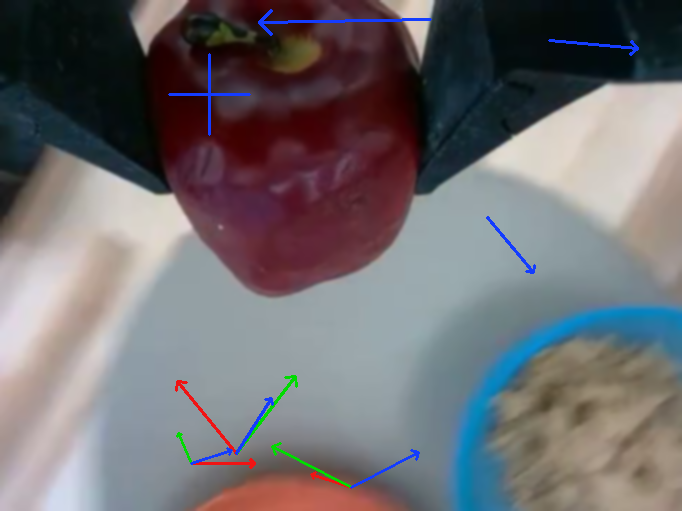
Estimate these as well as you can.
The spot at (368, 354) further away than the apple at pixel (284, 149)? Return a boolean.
true
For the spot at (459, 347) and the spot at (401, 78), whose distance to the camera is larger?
The spot at (459, 347), it's more distant.
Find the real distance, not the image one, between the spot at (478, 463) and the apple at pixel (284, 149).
approx 23.1cm
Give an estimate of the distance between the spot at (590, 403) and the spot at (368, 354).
Roughly 12.4cm in a straight line.
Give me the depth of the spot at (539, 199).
27.8cm, roughly.
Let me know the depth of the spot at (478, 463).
Around 25.2cm.
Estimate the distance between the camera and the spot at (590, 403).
I'd say 25.2cm.
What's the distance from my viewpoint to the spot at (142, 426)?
That's 28.1cm.
